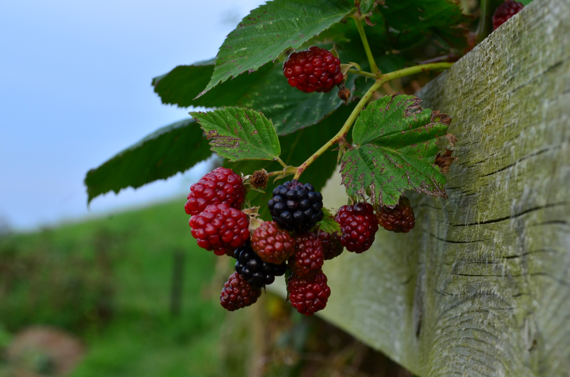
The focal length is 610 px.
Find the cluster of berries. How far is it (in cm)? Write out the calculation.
Pixel: (282, 237)
Edge pixels: (191, 230), (409, 230)
Size in pixels = 409 - 191 = 218 px
Real size ~ 6.3 cm
Depth = focal length * real size / size in pixels = 610 * 6.3 / 218 = 17.6 cm
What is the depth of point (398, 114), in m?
0.192
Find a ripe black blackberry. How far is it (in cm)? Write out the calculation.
Pixel: (296, 206)
Edge pixels: (269, 199), (324, 214)
Size in pixels = sqrt((324 - 269)**2 + (214 - 199)**2) = 57 px
Real size ~ 1.6 cm
Depth = focal length * real size / size in pixels = 610 * 1.6 / 57 = 17.1 cm
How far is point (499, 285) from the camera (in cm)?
17.1
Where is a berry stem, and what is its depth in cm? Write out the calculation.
Pixel: (362, 104)
Edge pixels: (287, 171), (446, 62)
Size in pixels = sqrt((446 - 287)**2 + (171 - 62)**2) = 193 px
Real size ~ 6.4 cm
Depth = focal length * real size / size in pixels = 610 * 6.4 / 193 = 20.2 cm
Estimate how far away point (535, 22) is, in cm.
15.9
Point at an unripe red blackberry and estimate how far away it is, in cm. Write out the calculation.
Pixel: (215, 191)
Edge pixels: (184, 205), (241, 181)
Size in pixels = sqrt((241 - 184)**2 + (205 - 181)**2) = 62 px
Real size ~ 1.8 cm
Depth = focal length * real size / size in pixels = 610 * 1.8 / 62 = 17.7 cm
